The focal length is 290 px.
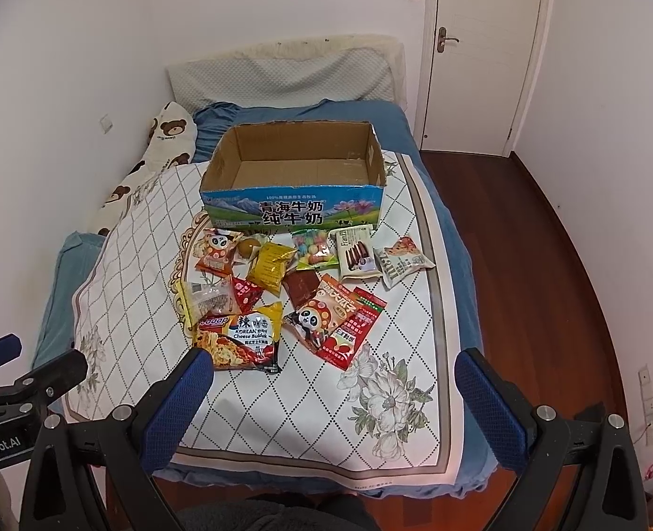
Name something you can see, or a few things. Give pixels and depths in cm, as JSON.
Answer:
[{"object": "yellow bag", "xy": [269, 264], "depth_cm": 48.9}, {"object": "blue quilt", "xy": [449, 238], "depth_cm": 55.3}, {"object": "red panda packet", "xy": [335, 320], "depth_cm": 45.0}, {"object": "biscuit pack", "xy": [357, 255], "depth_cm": 52.8}, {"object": "Korean noodle pack", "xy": [241, 339], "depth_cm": 42.7}, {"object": "white door", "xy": [477, 44], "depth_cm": 137.7}]

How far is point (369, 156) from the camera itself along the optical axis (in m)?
0.681

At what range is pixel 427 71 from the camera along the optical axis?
1620mm

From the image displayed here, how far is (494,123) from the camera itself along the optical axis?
1.896 meters

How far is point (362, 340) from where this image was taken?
1.453ft

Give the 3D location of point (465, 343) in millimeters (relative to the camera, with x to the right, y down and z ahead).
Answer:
(239, 135, 447)

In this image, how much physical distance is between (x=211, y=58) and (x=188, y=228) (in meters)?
1.619

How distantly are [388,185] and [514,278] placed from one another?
1.247m

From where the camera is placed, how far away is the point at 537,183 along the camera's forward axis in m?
1.801

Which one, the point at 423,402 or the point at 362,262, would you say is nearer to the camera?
the point at 423,402

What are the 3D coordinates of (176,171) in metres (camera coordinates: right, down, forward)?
(-0.443, -0.276, 0.746)

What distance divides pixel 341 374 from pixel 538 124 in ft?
7.779

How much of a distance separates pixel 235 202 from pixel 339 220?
205mm

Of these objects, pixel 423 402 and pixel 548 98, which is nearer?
pixel 423 402

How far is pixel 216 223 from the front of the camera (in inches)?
22.51

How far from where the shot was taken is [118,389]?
41.7 centimetres

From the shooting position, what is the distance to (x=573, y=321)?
4.050 ft

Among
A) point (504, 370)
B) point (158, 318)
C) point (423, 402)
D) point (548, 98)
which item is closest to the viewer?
point (423, 402)
